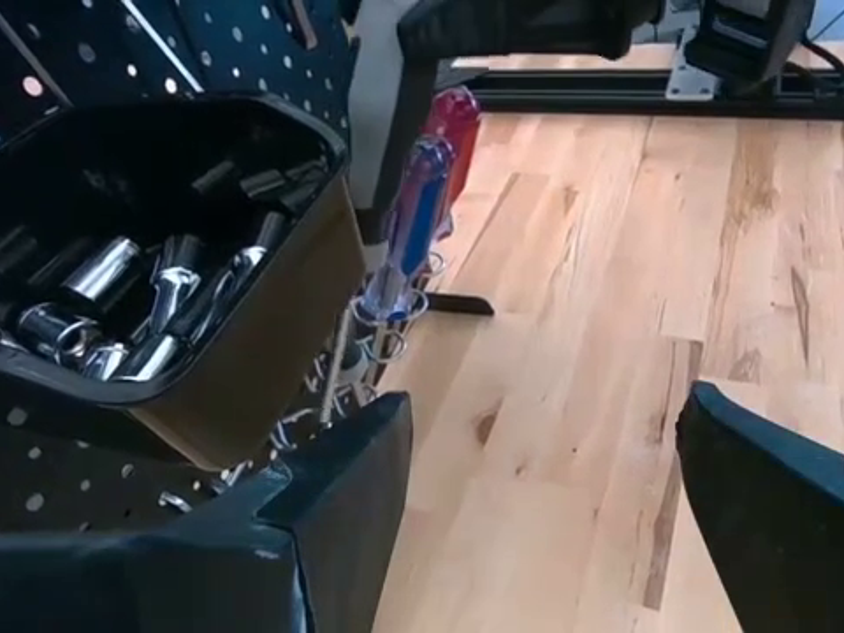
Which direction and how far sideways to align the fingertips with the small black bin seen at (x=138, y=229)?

5.5 in left

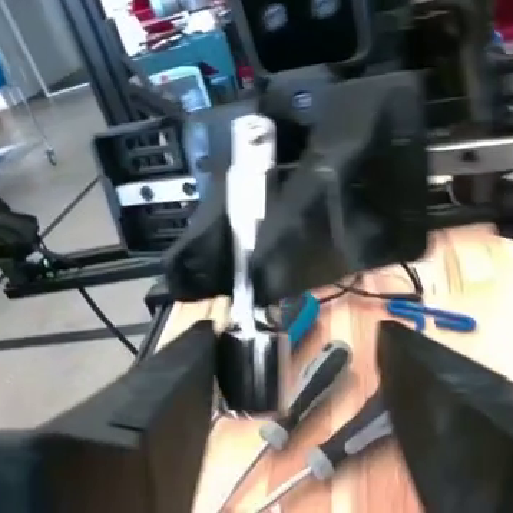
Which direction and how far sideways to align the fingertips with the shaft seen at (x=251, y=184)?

0.5 in left

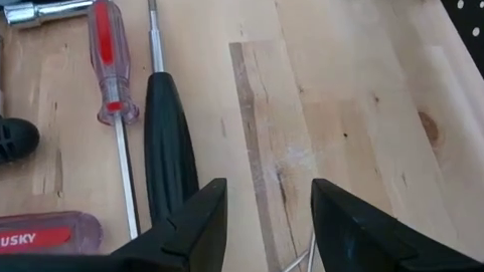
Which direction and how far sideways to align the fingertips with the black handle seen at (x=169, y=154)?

2.0 in left

